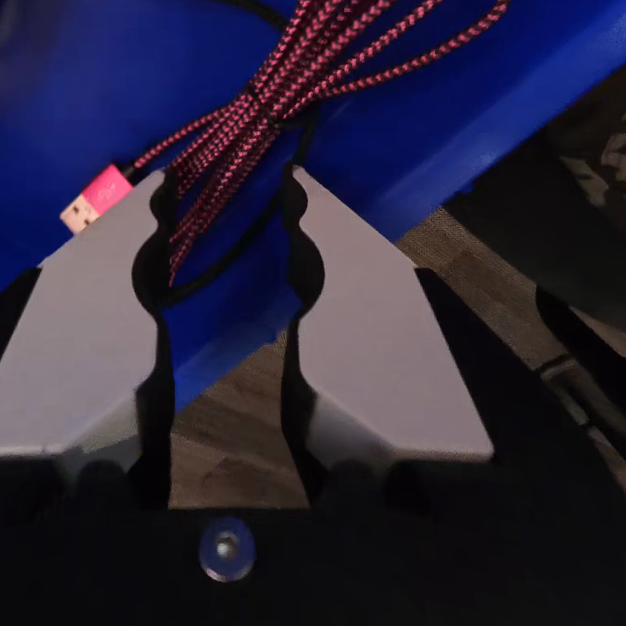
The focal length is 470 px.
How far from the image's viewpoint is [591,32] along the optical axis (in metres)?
0.111

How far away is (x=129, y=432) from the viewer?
70 mm

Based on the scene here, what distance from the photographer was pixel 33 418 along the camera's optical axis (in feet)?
0.210

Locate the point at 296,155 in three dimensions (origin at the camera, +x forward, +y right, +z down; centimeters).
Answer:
(13.7, -0.6, -4.8)

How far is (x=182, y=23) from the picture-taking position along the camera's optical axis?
12.3cm

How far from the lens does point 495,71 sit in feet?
0.401

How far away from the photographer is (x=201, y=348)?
5.99 inches

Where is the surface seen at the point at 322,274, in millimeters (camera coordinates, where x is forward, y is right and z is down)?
(95, 1, -9)

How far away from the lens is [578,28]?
0.112 m

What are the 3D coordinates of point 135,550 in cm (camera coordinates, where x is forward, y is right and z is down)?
(5.2, -1.9, 2.4)

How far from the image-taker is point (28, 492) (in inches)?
2.28

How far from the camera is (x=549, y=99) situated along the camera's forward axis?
12.0cm
